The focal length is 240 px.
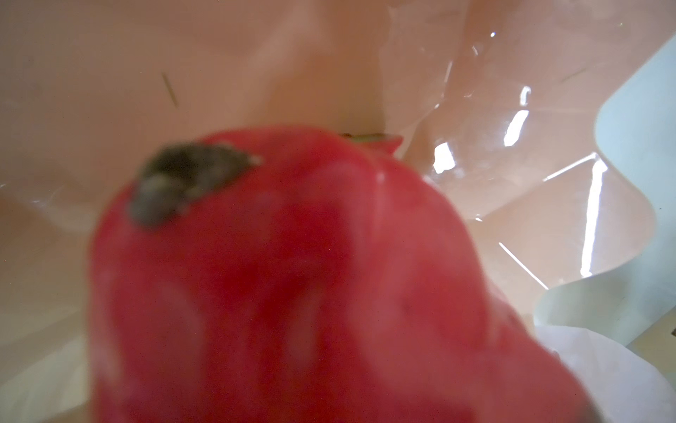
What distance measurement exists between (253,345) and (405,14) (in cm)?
11.2

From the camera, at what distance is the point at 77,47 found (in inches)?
2.29

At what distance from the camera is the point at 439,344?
0.09m

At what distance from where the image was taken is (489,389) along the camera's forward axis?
0.07 metres

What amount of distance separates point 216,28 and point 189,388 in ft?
0.31

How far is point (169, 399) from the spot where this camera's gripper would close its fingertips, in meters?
0.06

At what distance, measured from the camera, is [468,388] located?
2.55 inches

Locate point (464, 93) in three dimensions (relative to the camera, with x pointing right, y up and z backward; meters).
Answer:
(0.050, 0.043, -0.093)

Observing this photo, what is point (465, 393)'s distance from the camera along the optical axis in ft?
0.21

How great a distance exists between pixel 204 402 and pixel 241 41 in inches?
3.65

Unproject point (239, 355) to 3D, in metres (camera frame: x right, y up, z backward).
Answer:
(-0.034, -0.048, -0.083)

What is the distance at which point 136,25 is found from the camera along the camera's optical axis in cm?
6.0

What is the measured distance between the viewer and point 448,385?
0.233 feet

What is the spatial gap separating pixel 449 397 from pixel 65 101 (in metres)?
0.13

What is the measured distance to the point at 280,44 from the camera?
7.0cm

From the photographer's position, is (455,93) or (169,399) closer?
(169,399)

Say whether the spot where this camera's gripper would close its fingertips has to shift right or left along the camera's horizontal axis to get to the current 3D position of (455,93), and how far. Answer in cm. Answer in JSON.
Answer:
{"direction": "right", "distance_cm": 4.6}

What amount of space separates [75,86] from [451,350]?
135mm

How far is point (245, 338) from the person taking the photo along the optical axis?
7.7cm

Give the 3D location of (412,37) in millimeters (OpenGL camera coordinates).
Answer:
(26, 55, -80)
